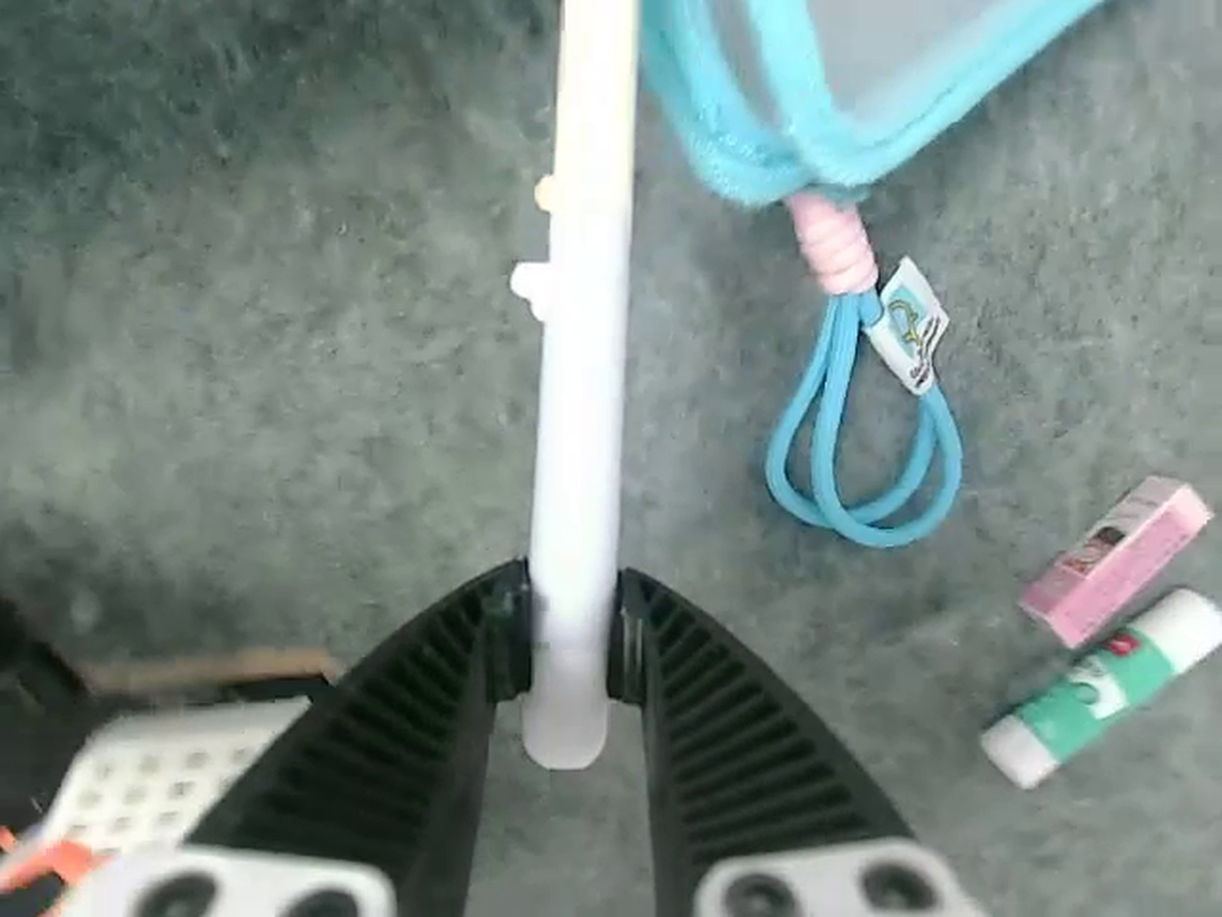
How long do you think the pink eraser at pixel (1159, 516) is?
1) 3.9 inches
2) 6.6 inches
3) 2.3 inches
3) 2.3 inches
